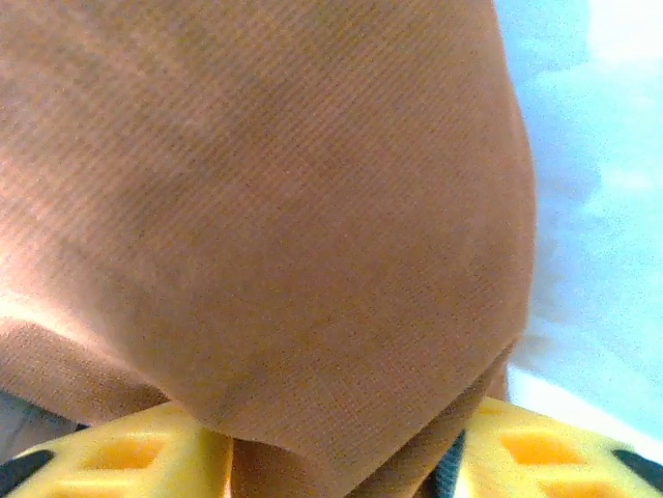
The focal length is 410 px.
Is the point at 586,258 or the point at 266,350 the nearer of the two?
the point at 266,350

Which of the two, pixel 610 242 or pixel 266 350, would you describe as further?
pixel 610 242

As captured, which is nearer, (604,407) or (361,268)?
(361,268)

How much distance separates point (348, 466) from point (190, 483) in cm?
2.7

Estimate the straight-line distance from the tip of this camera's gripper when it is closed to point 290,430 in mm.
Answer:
33

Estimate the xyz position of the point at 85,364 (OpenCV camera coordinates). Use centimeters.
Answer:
(-4.3, 1.9, 7.1)

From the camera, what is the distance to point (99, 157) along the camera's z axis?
0.047 m

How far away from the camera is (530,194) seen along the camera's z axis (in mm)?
72

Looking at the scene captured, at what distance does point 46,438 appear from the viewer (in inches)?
3.13

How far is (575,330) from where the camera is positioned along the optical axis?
91 millimetres

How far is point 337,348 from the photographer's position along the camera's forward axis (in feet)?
0.207

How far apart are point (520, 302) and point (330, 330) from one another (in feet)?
0.109

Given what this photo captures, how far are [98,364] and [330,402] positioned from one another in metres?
0.041

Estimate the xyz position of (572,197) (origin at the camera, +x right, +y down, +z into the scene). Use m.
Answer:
(0.051, -0.012, 0.085)

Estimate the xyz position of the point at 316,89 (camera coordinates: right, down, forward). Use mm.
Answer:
(-2, -20, 51)

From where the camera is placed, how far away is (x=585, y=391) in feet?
0.303

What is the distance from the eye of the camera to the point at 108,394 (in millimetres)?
75

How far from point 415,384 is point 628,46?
0.072 m

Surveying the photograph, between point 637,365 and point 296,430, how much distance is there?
0.073m

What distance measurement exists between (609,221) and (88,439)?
105mm

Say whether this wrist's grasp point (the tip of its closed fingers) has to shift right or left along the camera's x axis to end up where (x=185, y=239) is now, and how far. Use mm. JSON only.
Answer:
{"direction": "left", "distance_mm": 19}

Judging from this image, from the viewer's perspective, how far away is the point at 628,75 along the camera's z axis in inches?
2.93

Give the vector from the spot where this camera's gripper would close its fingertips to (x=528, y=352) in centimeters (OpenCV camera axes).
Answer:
(4.7, -1.1, 0.6)

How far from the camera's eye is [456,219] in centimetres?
6.2
